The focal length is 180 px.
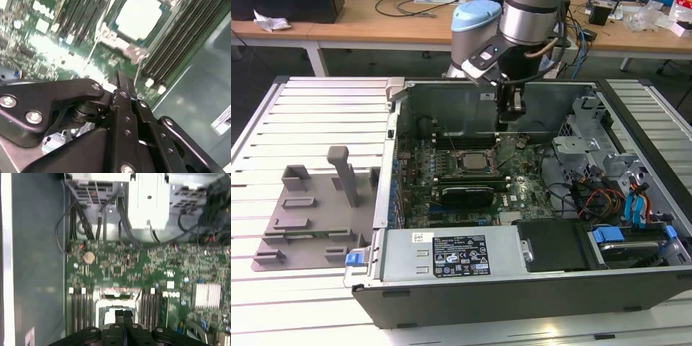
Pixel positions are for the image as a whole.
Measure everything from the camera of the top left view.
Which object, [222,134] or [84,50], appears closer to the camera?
[222,134]

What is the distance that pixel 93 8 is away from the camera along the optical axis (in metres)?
0.218

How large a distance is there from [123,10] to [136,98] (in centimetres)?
12.3

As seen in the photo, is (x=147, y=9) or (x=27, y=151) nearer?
(x=27, y=151)

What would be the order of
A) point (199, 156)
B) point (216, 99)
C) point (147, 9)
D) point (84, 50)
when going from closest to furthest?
point (199, 156), point (216, 99), point (147, 9), point (84, 50)

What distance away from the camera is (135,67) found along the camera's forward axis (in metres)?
0.254

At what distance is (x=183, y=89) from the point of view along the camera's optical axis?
0.774 feet

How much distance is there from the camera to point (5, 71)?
25.8 centimetres

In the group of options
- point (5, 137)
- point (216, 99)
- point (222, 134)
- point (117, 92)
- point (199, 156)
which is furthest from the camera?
point (216, 99)

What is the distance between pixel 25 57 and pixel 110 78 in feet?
0.383

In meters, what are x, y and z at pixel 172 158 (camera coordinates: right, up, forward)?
(0.025, -0.032, 0.080)

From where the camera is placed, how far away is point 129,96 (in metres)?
0.128

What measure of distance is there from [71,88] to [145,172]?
56 millimetres

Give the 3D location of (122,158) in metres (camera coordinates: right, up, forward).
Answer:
(0.002, -0.026, 0.066)

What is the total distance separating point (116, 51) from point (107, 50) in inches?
0.49

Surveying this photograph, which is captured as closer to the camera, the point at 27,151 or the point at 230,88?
the point at 27,151

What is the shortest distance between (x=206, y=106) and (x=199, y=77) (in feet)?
0.150

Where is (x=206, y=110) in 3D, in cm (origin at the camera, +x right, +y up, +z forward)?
(9.1, -2.4, 18.5)

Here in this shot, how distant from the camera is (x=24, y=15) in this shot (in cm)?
21.9

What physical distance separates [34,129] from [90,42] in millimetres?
187

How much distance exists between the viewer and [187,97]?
22.2 centimetres

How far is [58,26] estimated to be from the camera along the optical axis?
21.0cm

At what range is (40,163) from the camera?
0.188 ft
